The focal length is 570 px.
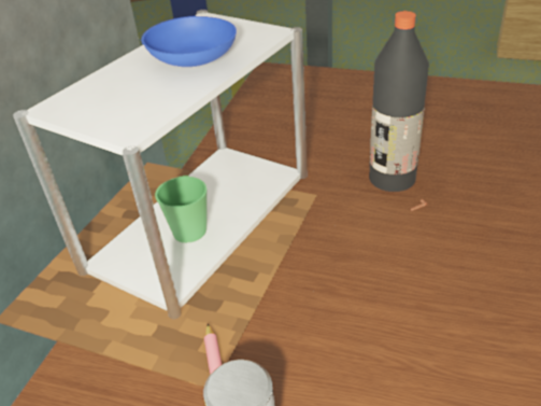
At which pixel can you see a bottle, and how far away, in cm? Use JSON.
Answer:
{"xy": [398, 108], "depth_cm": 92.1}

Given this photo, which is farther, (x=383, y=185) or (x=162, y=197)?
(x=383, y=185)

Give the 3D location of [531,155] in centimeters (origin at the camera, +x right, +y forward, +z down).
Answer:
(51.1, 108.6, -9.3)

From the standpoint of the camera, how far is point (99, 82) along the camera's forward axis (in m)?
0.80

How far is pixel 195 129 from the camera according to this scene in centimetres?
261.4

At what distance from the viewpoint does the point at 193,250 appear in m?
0.93

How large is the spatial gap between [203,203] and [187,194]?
62mm

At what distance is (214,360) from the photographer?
2.460 ft

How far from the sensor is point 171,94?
0.76 m

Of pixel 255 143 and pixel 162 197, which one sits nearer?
pixel 162 197

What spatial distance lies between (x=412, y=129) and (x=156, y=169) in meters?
0.50

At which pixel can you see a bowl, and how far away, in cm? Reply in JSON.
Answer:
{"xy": [189, 40], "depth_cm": 87.2}

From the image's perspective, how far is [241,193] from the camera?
40.75 inches

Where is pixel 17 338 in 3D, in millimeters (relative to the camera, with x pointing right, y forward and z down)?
(-552, 1266, 297)

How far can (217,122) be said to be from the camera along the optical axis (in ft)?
3.65

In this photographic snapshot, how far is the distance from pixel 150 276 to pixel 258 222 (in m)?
0.21

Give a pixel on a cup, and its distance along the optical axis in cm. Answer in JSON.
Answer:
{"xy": [187, 217], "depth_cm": 89.6}

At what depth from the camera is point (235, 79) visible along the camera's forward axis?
79.6 cm

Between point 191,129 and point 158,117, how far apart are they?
1.93 metres

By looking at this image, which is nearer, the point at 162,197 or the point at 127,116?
the point at 127,116
